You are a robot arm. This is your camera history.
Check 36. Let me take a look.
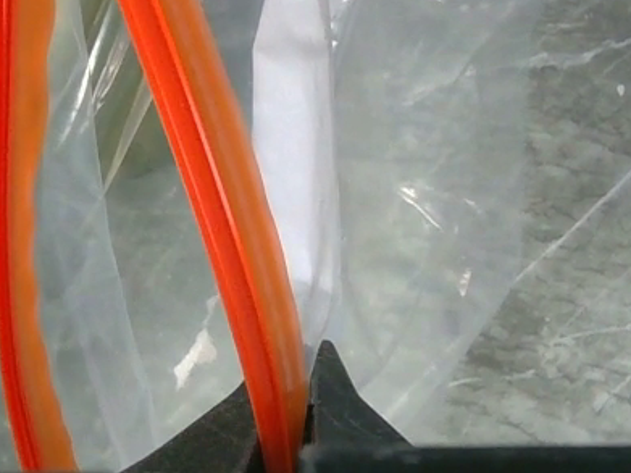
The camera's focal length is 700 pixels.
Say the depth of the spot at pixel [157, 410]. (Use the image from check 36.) 40.5cm
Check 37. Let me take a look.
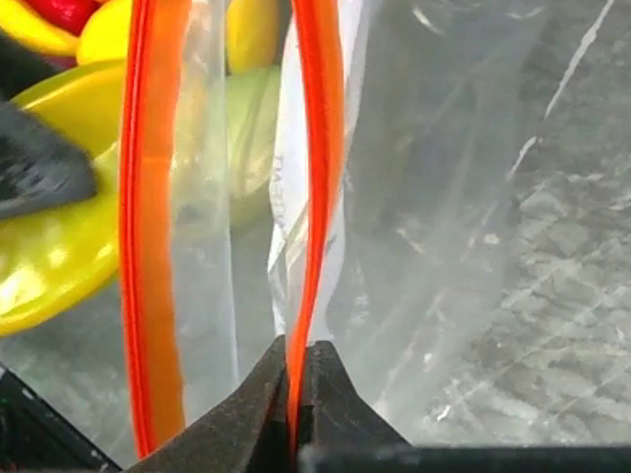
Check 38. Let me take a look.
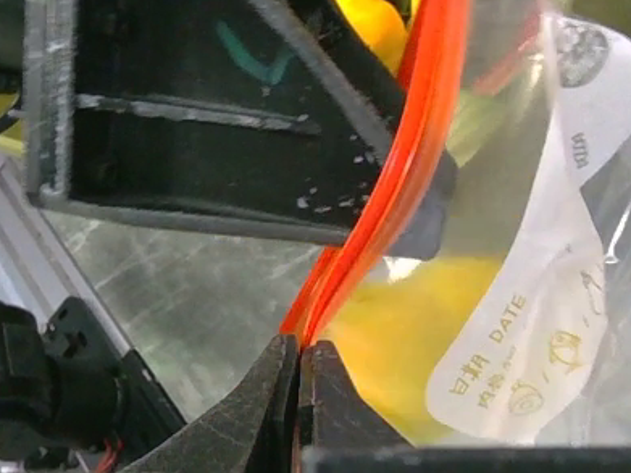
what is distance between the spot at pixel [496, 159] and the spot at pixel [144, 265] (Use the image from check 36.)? 20.9cm
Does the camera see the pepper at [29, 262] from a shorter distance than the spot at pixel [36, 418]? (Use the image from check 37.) Yes
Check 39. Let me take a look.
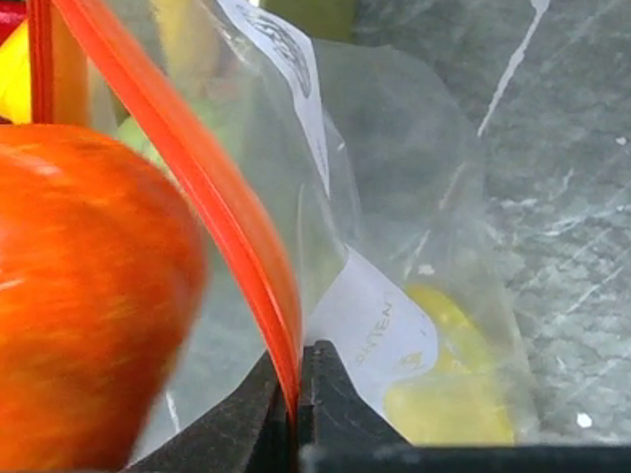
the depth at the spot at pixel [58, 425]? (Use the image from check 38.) 45.7cm
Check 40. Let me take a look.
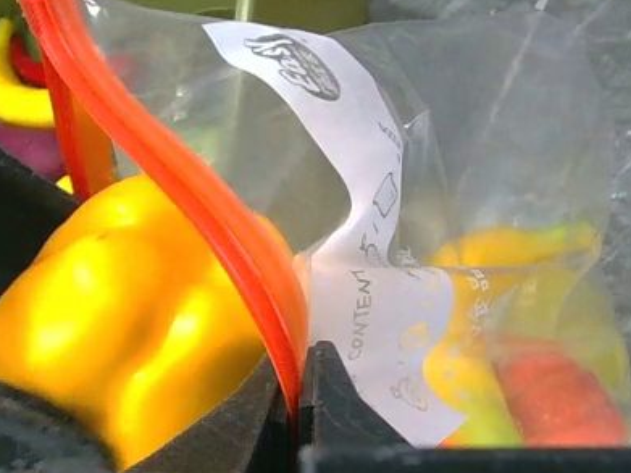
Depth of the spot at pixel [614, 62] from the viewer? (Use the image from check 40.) 40.0cm
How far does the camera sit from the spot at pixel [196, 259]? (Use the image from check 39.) 11.3cm
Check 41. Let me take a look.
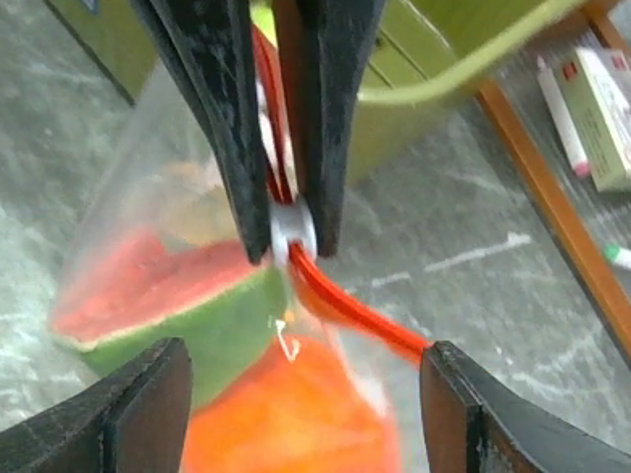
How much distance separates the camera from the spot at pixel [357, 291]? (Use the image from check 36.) 38.6cm
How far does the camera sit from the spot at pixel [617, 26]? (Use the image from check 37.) 39.4cm
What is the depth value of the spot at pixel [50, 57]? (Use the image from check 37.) 48.5cm
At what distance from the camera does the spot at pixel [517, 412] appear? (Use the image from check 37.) 38.1cm
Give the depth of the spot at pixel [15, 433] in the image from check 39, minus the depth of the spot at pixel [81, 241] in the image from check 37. -8.9cm
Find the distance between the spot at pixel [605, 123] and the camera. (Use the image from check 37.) 38.8cm
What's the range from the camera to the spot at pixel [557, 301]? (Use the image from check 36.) 36.2cm
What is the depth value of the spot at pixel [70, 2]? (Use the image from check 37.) 45.2cm
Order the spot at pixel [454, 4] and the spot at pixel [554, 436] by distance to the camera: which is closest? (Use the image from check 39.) The spot at pixel [554, 436]
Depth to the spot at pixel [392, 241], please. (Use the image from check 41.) 48.5cm
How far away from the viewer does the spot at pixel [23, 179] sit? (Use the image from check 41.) 41.8cm
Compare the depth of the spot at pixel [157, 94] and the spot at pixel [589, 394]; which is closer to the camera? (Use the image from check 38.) The spot at pixel [157, 94]
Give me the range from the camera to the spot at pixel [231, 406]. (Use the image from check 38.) 10.2cm
